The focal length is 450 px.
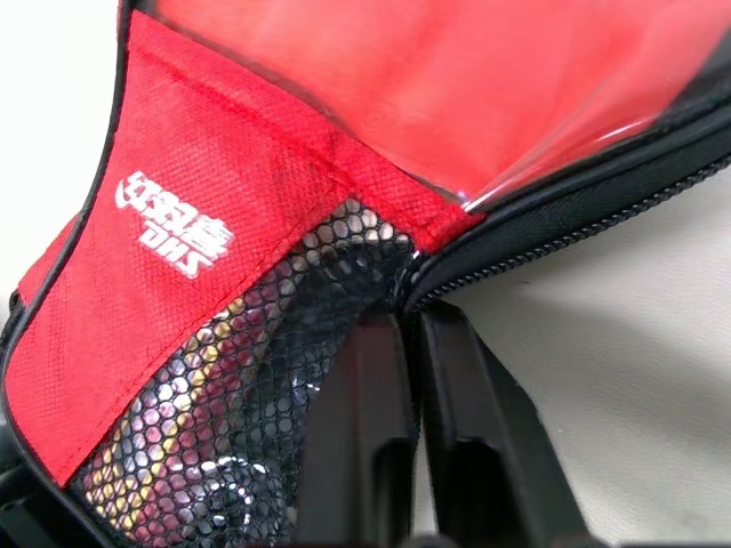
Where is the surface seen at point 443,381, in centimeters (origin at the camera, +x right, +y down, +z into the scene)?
(1.3, 1.6, 6.7)

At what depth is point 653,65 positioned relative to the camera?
8.8cm

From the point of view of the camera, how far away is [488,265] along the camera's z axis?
82 millimetres

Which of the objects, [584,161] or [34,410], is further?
[34,410]

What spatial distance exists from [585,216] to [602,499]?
61mm

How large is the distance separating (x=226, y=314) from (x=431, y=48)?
2.87 inches

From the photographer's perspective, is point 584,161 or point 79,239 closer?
point 584,161

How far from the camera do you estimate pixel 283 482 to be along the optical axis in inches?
3.76

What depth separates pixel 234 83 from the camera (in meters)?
0.102

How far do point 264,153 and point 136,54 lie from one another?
47mm

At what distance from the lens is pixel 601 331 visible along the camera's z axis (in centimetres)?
9.5

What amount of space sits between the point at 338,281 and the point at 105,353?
0.211 ft

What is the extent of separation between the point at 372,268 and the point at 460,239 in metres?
0.018

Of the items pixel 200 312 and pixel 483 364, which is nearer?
pixel 483 364

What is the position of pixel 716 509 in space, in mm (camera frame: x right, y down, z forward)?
(71, 47, 89)

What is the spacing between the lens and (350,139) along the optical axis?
93mm

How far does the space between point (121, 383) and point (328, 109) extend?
0.267ft

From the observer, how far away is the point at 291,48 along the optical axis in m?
0.104

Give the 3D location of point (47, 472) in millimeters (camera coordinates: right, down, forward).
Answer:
(-79, 50, 112)

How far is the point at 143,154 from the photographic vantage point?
10.6 cm

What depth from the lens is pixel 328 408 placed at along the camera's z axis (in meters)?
0.065
